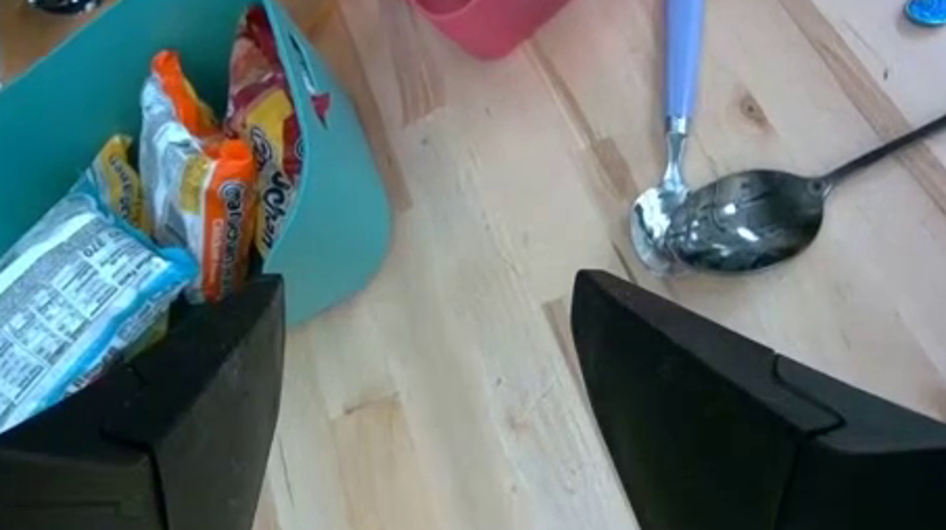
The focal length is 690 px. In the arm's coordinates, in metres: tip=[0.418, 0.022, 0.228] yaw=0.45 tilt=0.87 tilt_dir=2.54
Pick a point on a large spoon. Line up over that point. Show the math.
Large spoon: at (759, 213)
Where the gripper would land: (676, 402)
Error right in the image ≈ 0.046 m
Error up in the image ≈ 0.073 m
Image right, in the arm's axes = (cos(yaw), sin(yaw)) = (cos(0.45), sin(0.45)) = (0.900, 0.435)
Image up, in the arm's axes = (-sin(yaw), cos(yaw)) = (-0.435, 0.900)
Move = error right × image right + error up × image up = 0.046 × (0.900, 0.435) + 0.073 × (-0.435, 0.900) = (0.010, 0.086) m
Goal = tip + move = (0.418, 0.022) + (0.010, 0.086) = (0.428, 0.108) m
Length of the move = √(0.010² + 0.086²) = 0.087 m
Lined up already (within 0.02 m)? 0.087 ≥ 0.02, so no
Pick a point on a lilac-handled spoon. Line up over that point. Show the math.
Lilac-handled spoon: at (675, 94)
Where the gripper would land: (676, 402)
Error right in the image ≈ 0.022 m
Error up in the image ≈ 0.140 m
Image right, in the arm's axes = (cos(yaw), sin(yaw)) = (cos(0.45), sin(0.45)) = (0.900, 0.435)
Image up, in the arm's axes = (-sin(yaw), cos(yaw)) = (-0.435, 0.900)
Move = error right × image right + error up × image up = 0.022 × (0.900, 0.435) + 0.140 × (-0.435, 0.900) = (-0.041, 0.136) m
Goal = tip + move = (0.418, 0.022) + (-0.041, 0.136) = (0.377, 0.158) m
Length of the move = √((-0.041)² + 0.136²) = 0.142 m
Lined up already (within 0.02 m)? 0.142 ≥ 0.02, so no
